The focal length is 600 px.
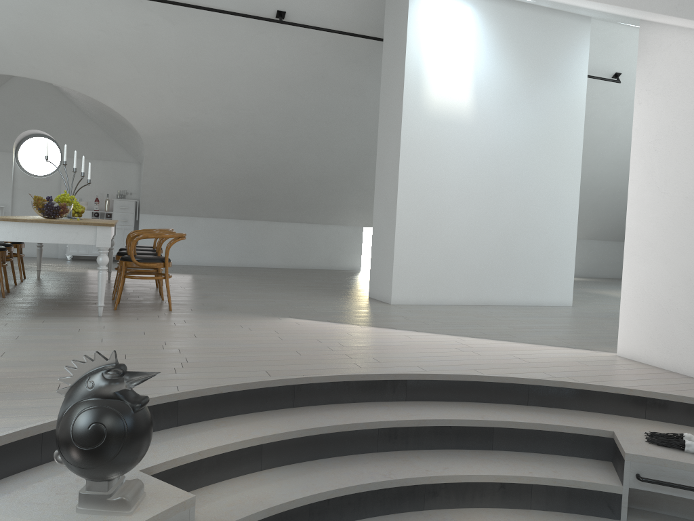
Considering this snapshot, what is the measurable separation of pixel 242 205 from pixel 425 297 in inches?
199

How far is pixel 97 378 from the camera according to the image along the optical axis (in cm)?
213

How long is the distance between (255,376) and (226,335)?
49.2 inches

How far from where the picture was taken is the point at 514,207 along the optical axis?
7.65 m

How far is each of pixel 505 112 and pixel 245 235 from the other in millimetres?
5844

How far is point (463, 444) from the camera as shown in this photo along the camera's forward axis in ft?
11.2

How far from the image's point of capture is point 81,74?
8205 mm

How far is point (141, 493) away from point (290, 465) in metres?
0.99

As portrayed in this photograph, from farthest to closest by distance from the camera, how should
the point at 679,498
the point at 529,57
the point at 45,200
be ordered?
the point at 529,57 → the point at 45,200 → the point at 679,498

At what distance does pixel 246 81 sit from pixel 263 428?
6.65m

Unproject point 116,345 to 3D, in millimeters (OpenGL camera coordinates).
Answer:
(-1545, -692, -4034)

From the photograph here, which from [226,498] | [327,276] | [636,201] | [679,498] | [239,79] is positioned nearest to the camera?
[226,498]

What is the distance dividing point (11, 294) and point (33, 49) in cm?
350

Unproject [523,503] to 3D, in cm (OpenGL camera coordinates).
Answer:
(91, -135, -310)

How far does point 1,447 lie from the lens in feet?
7.64

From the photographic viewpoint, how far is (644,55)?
15.0ft

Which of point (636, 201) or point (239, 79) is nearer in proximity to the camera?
point (636, 201)

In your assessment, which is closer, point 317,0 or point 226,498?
point 226,498

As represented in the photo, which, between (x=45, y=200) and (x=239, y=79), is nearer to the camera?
(x=45, y=200)

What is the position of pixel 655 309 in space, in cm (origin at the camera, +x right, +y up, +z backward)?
(225, -49, -439)

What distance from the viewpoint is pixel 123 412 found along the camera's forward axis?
210cm

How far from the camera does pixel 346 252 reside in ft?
40.4

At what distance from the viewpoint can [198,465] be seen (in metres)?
2.73
